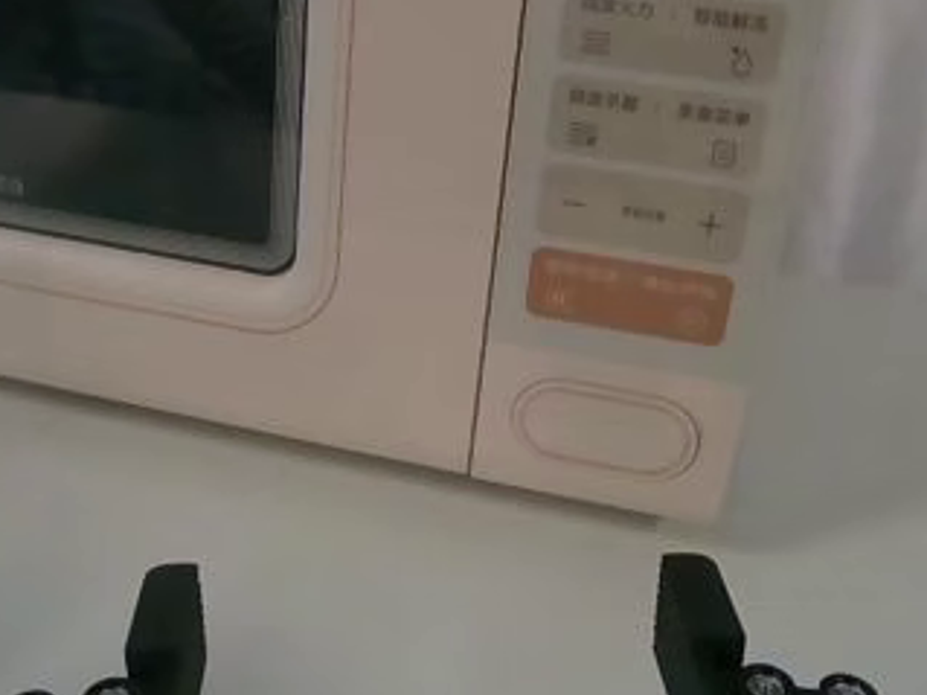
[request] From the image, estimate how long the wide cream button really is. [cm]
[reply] 5.7
